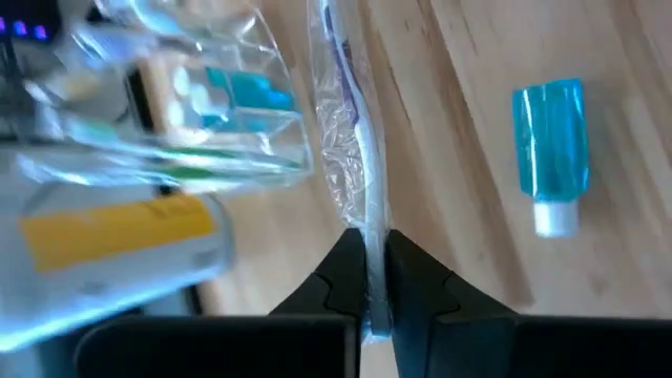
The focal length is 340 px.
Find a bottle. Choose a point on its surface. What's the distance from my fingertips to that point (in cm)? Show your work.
Where the fingertips would meet: at (369, 251), depth ≈ 11.0 cm
Bottle: at (549, 117), depth ≈ 19.8 cm
Ahead = object depth - fingertip depth = 19.8 - 11.0 = 8.8 cm
Right of the fingertips ≈ 11.4 cm
Down from the fingertips ≈ -6.3 cm
Distance = sqrt(ahead^2 + right^2 + down^2) = sqrt(8.8^2 + 11.4^2 + (-6.3)^2) = 15.7 cm
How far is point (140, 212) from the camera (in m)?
0.342
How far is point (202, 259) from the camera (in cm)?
37.4
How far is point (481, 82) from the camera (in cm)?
23.2
